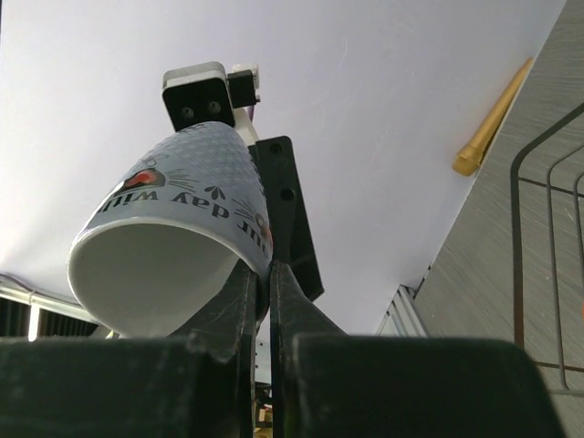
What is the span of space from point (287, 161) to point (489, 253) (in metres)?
0.503

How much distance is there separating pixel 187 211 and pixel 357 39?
0.700 metres

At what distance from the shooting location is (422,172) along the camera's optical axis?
0.817 meters

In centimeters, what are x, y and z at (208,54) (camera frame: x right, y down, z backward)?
(-15.6, -30.7, -72.6)

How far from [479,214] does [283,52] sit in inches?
17.81

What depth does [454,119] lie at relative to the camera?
778 mm

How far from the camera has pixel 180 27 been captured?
2.319ft

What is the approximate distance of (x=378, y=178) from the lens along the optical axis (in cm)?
82.0

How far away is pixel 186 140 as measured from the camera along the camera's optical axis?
0.524ft

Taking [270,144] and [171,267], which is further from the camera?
[270,144]

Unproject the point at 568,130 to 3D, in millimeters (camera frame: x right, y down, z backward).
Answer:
(367, -118, -538)

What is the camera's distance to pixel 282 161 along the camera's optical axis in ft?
0.782

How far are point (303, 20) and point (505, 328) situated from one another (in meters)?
0.594

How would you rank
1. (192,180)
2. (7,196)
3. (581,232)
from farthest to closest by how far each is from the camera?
(7,196)
(581,232)
(192,180)

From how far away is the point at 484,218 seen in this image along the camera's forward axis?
66.9 cm

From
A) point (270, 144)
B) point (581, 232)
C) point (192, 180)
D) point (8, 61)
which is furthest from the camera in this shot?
point (8, 61)

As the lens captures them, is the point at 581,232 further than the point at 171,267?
Yes

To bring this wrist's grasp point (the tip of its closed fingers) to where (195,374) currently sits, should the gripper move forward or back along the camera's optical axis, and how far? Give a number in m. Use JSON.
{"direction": "back", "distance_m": 0.115}

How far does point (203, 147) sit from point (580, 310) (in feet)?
1.537

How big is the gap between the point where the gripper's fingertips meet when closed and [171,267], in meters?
0.047

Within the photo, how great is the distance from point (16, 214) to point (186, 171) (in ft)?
2.957

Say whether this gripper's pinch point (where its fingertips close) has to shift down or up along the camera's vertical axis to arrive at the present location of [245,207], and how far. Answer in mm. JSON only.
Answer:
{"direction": "up", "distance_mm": 21}

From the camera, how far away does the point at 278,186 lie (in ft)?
0.759

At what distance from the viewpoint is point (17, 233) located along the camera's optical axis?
2.793 feet

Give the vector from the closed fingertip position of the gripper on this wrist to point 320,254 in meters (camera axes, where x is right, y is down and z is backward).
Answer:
(0.073, 0.061, -0.735)

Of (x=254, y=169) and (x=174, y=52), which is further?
(x=174, y=52)

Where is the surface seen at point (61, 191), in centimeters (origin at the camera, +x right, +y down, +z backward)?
(-49.4, -6.0, -81.7)
